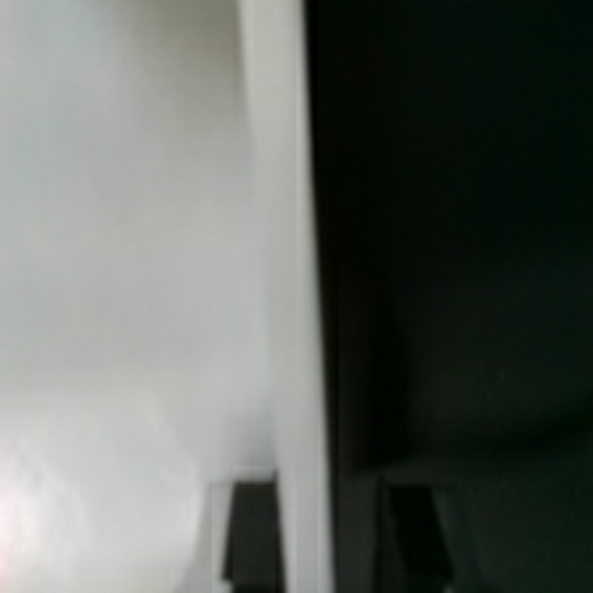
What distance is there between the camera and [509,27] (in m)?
0.080
